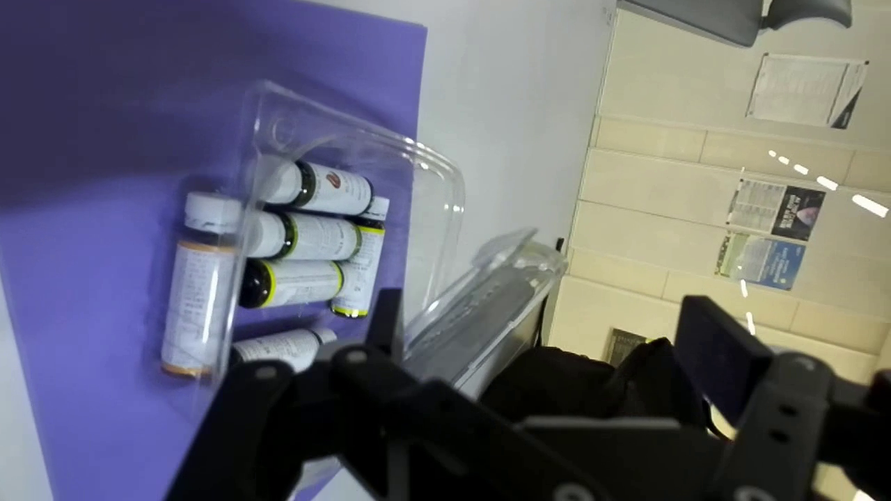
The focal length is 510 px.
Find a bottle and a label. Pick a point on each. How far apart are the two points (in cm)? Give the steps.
Bottle: at (209, 239), depth ≈ 20.2 cm
Label: at (342, 197), depth ≈ 26.8 cm
Gap across the image ≈ 4.5 cm
Depth gap = 26.8 − 20.2 = 6.6 cm
Distance = √(gap across the image² + depth gap²) = √(4.5² + 6.6²) = 8.0 cm
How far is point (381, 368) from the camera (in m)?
0.111
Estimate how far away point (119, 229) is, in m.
0.192
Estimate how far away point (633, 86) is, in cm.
394.8
